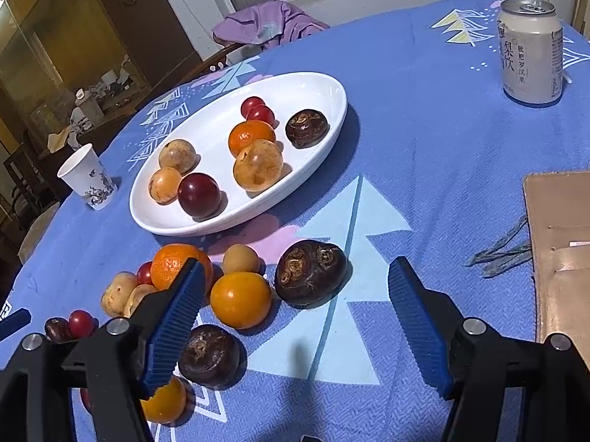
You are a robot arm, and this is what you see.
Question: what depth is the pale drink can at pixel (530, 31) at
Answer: 191 mm

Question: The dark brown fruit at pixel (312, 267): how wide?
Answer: 47 mm

